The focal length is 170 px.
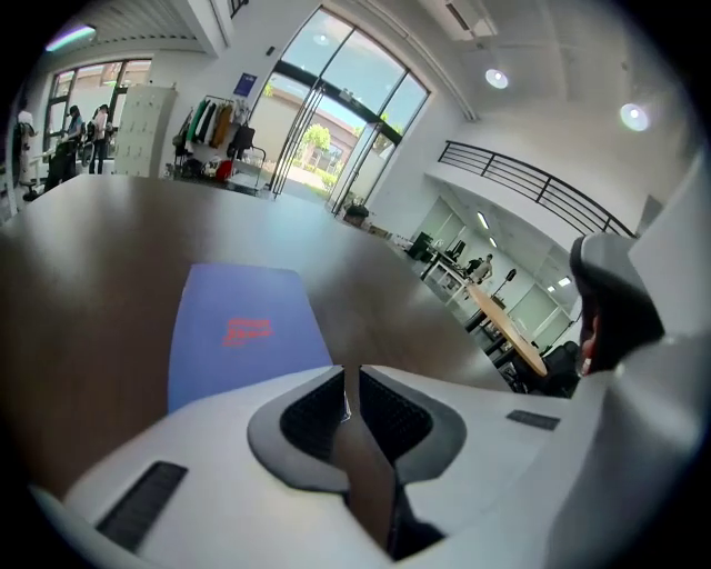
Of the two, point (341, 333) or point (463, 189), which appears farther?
point (463, 189)

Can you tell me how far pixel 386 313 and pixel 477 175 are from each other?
193.63 inches

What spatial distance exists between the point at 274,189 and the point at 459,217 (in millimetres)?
6727

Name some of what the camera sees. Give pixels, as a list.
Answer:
- small red label [247,330]

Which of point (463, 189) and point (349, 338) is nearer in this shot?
point (349, 338)

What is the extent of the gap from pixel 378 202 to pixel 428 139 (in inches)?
91.53

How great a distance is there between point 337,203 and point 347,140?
1.636m

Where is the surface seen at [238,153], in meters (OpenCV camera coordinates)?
(-1.988, -2.252, 2.099)

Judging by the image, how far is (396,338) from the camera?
286 mm

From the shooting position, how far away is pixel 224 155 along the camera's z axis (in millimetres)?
2097

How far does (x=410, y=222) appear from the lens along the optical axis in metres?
5.354

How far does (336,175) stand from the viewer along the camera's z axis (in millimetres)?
3837

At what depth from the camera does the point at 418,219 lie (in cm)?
538.9

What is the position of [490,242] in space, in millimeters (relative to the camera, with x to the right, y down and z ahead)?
(5561, -1683, 5580)

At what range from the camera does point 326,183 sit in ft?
12.832

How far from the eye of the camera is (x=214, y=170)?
6.725 feet

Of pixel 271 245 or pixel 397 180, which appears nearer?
pixel 271 245

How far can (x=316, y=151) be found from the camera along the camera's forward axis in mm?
3236
